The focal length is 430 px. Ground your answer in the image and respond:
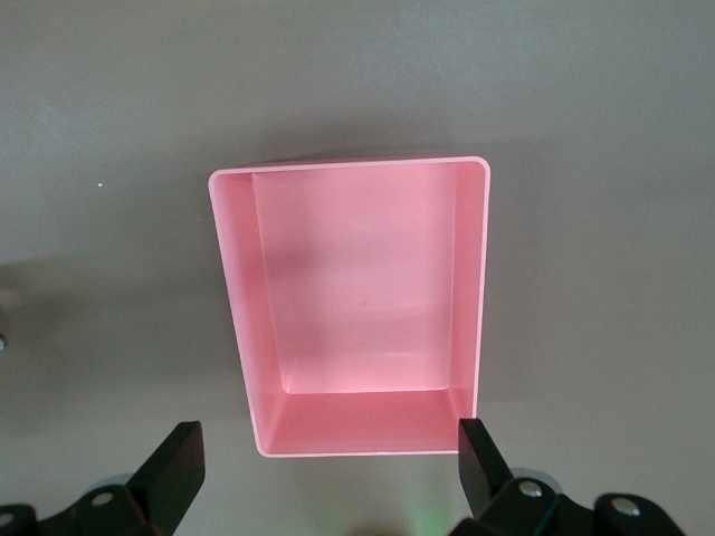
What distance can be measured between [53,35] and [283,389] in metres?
0.460

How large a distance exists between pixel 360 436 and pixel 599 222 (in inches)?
14.26

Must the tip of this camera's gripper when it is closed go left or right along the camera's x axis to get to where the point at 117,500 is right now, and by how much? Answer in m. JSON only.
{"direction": "left", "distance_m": 0.047}

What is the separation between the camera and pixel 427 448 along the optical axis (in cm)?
48.3

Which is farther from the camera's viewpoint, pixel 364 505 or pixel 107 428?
pixel 364 505

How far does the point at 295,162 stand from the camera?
0.456 metres

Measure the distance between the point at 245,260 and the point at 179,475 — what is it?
33.4 cm

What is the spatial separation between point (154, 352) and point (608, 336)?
57.1 cm

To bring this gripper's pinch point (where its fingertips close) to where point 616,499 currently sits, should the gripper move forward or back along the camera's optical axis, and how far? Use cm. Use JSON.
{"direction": "back", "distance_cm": 6.6}

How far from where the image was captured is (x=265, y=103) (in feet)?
1.431

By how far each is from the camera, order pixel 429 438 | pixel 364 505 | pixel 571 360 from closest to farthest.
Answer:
pixel 429 438, pixel 571 360, pixel 364 505

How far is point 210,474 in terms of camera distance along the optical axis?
631 millimetres

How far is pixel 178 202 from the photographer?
479 millimetres

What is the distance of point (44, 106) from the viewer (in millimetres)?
443

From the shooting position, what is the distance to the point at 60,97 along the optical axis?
0.440m

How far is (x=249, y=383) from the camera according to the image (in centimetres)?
45.6

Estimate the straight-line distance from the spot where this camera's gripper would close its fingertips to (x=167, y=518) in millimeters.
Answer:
62

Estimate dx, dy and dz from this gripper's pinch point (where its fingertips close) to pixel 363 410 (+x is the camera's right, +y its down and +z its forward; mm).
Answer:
(15, 117, 379)

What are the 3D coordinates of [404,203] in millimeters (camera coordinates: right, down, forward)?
(49, -72, 471)

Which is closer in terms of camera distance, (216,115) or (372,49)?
(372,49)

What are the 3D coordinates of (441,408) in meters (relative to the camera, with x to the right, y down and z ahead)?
(0.102, 0.173, 0.539)

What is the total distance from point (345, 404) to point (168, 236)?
298mm

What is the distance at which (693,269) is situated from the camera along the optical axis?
49.0 centimetres

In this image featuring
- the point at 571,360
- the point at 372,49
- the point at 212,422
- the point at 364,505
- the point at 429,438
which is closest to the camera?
the point at 372,49

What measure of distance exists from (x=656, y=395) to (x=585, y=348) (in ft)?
0.414

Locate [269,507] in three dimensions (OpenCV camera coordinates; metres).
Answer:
(-0.138, 0.363, 0.655)

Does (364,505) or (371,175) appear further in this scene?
(364,505)
